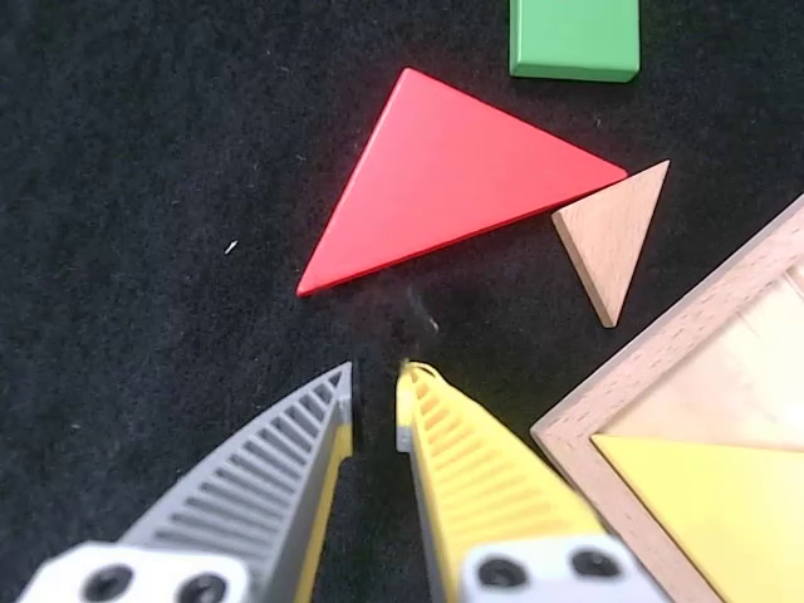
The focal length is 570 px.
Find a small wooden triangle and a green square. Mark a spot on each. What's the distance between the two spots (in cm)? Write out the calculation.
Small wooden triangle: pixel (616, 239), depth ≈ 15.1 cm
Green square: pixel (574, 38), depth ≈ 15.7 cm
Gap across the image ≈ 5.6 cm
Depth gap = 15.7 - 15.1 = 0.6 cm
Total distance = √(gap across the image² + depth gap²) = √(5.6² + 0.6²) = 5.6 cm
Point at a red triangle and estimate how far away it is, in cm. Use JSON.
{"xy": [446, 182], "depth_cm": 14.8}
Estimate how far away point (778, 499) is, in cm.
15.3
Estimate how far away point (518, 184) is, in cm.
14.9
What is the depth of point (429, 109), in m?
0.15
